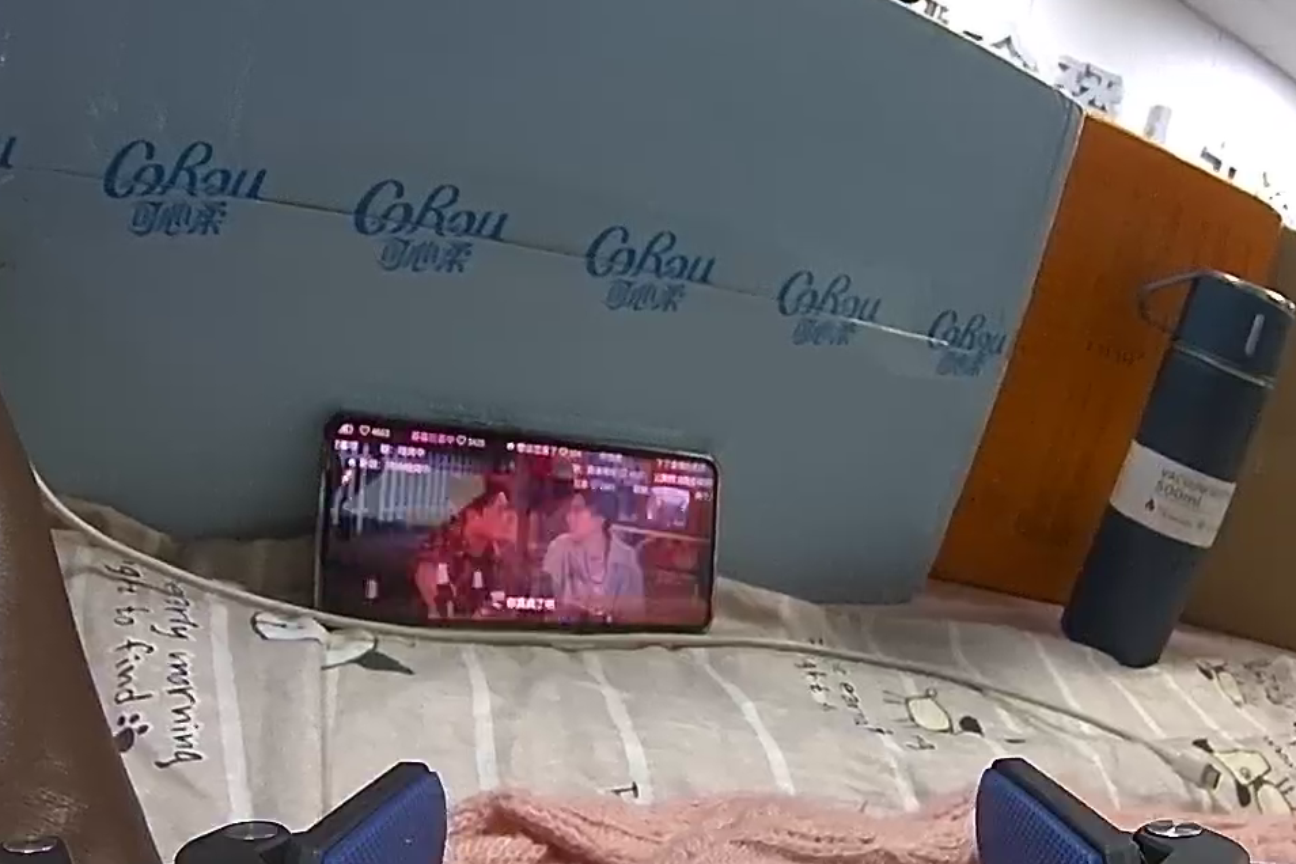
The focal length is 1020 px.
1. If the robot turned its wrist camera as little as possible so that the phone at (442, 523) ended up dead centre, would it turn right or left? Return JSON.
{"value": "left"}
2. Would turning the camera right swing it toward or away from the phone? Return JSON.
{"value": "away from"}
